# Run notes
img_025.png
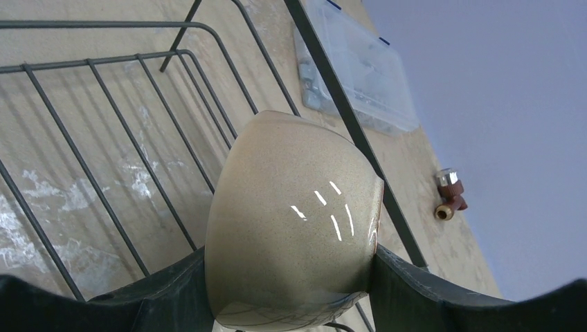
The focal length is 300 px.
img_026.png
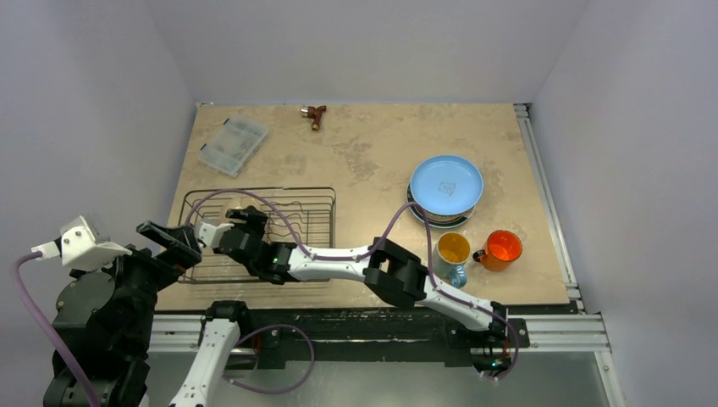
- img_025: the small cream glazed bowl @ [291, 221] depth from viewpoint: 10.7 centimetres.
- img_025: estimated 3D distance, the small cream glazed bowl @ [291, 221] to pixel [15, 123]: 17.1 centimetres.
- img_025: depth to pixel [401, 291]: 8.7 centimetres.
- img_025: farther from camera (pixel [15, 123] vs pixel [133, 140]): Pixel [133, 140].
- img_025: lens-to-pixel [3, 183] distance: 15.5 centimetres.
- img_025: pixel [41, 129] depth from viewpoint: 17.2 centimetres.
